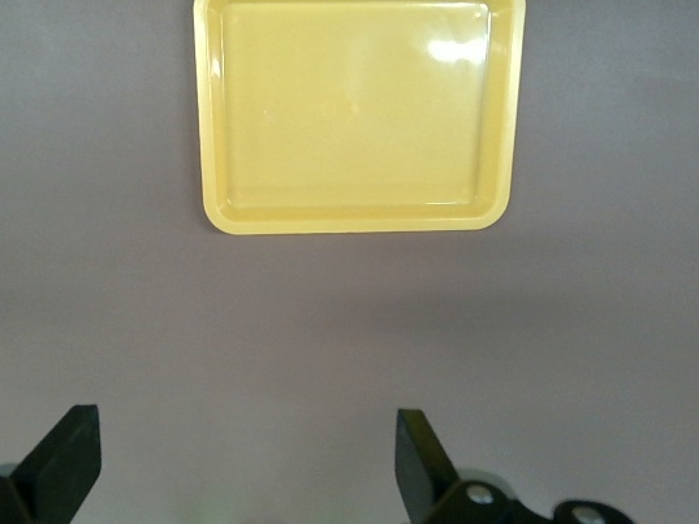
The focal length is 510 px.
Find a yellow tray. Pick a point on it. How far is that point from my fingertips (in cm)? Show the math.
Where the fingertips would meet: pixel (252, 417), depth ≈ 16.4 cm
Yellow tray: pixel (358, 89), depth ≈ 54.4 cm
Forward = object depth - fingertip depth = 54.4 - 16.4 = 38.0 cm
Right of the fingertips ≈ 8.9 cm
Down from the fingertips ≈ -21.7 cm
Total distance = √(forward² + right² + down²) = √(38.0² + 8.9² + (-21.7)²) = 44.7 cm
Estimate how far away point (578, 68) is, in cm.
54.3
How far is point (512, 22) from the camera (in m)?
0.510
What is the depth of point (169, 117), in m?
0.545
